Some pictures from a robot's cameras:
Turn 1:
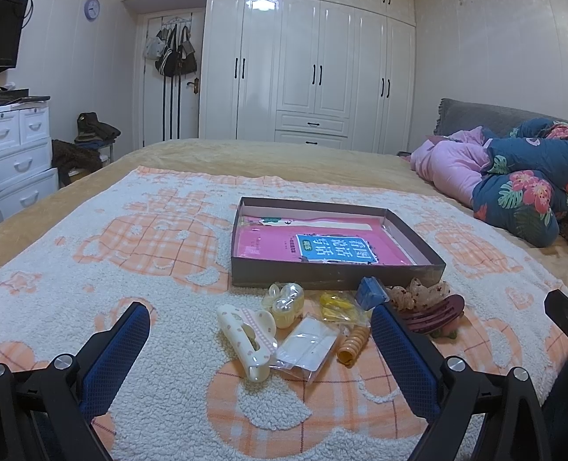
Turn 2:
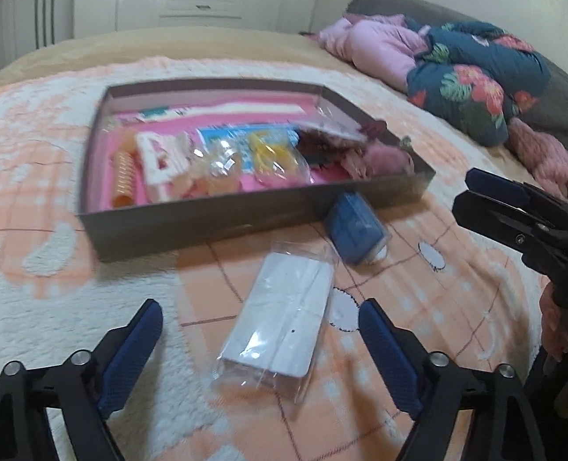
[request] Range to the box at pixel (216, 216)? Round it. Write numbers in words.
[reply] Fifteen centimetres.
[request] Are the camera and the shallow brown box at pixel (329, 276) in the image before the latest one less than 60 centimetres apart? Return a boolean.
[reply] True
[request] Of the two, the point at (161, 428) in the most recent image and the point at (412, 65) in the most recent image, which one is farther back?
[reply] The point at (412, 65) in the most recent image.
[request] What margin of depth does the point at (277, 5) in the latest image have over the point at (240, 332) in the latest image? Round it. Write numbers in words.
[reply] One hundred ninety-two centimetres.
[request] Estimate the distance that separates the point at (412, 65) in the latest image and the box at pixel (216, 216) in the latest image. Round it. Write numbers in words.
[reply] Eighty-eight centimetres.
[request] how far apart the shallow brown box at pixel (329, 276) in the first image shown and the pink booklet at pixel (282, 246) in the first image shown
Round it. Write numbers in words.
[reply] Twelve centimetres.
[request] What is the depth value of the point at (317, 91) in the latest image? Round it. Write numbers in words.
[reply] Thirty-seven centimetres.
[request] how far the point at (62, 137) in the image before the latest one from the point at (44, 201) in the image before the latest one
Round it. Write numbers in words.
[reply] One hundred seventy-six centimetres.
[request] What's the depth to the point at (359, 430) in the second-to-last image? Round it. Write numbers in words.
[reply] Sixteen centimetres.
